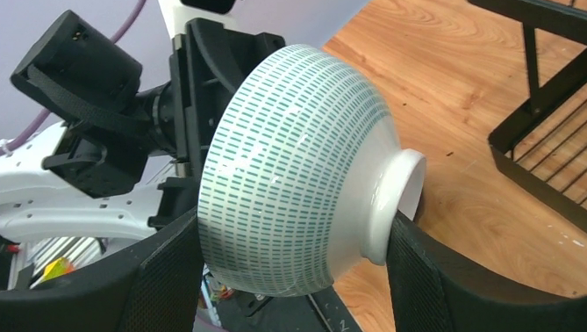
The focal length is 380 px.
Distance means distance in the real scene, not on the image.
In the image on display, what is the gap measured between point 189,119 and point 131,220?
0.252m

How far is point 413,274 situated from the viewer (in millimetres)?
102

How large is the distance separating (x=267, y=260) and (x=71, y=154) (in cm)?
27.7

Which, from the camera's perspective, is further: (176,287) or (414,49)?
(414,49)

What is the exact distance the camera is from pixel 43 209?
17.18 inches

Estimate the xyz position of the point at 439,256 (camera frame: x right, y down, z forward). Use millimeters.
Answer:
(37, 23, 93)

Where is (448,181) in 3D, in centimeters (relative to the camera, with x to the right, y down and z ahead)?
(18.1, 1.8, 42.8)

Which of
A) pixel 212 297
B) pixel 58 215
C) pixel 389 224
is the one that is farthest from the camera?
pixel 212 297

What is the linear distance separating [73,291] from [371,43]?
2.071 ft

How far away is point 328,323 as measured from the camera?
42.4 cm

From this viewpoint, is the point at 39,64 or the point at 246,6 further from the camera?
the point at 246,6

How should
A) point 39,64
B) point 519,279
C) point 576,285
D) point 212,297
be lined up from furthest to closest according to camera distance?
1. point 212,297
2. point 519,279
3. point 576,285
4. point 39,64

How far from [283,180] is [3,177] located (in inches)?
14.67

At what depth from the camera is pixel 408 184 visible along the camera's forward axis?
13.7cm

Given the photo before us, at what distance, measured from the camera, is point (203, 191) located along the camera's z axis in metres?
0.124

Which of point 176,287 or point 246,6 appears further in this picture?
point 246,6

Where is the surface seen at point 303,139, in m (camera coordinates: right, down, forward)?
(0.003, -0.009, 0.121)

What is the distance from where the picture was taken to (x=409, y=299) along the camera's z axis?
0.107 m

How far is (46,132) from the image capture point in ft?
1.212

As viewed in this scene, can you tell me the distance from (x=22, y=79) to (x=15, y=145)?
0.146m

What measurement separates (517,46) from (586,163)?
190 mm

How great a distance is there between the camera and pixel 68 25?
0.247 m

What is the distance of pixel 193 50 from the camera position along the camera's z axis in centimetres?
22.6
